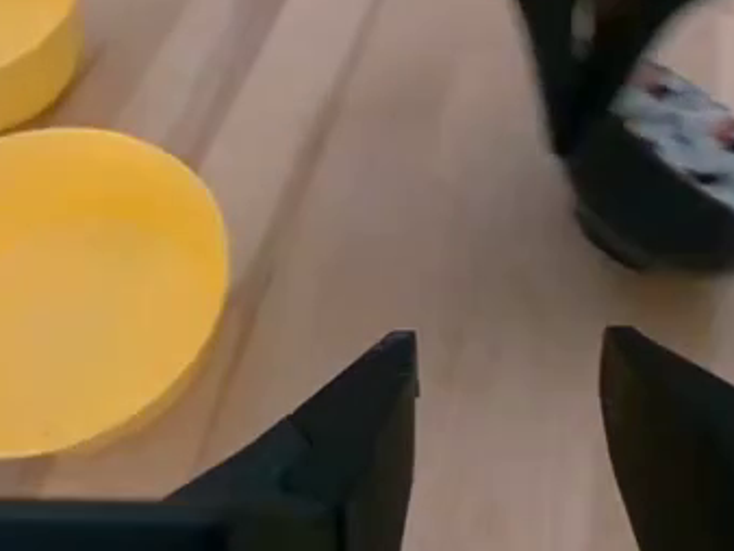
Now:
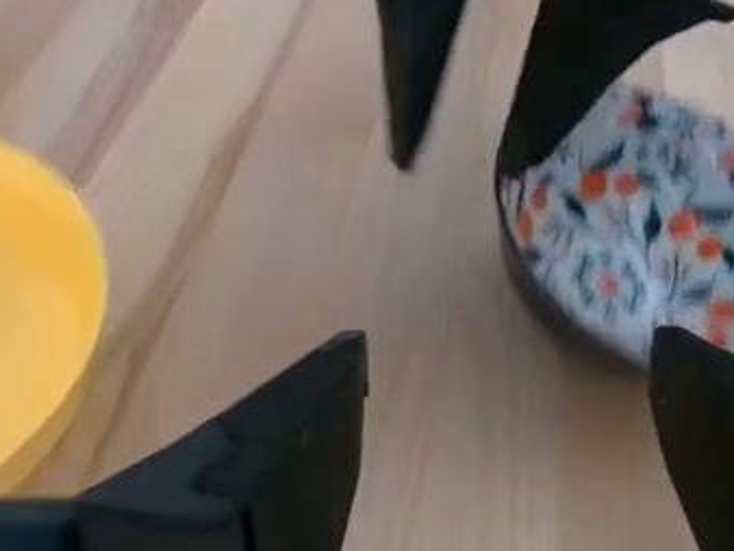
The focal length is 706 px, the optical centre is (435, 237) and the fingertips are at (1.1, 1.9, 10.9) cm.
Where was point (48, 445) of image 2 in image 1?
[184, 387]
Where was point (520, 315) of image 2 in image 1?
[586, 259]
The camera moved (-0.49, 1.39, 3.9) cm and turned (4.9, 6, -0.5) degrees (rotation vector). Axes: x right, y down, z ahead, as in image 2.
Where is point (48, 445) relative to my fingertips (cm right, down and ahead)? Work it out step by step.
Same point in image 1: (184, 387)
Lens distortion: too large to triangulate
Depth ≈ 18.8 cm
Right of the camera = (x - centre x) * depth / focal length = (48 - 435) * 18.8 / 706 = -10.3 cm
Down from the camera = (y - centre y) * depth / focal length = (445 - 237) * 18.8 / 706 = 5.5 cm
From the fingertips = (right, down, depth) - fingertips = (-10.3, 5.5, 18.8) - (1.1, 1.9, 10.9) = (-11.4, 3.6, 7.9) cm
Between the fingers? no
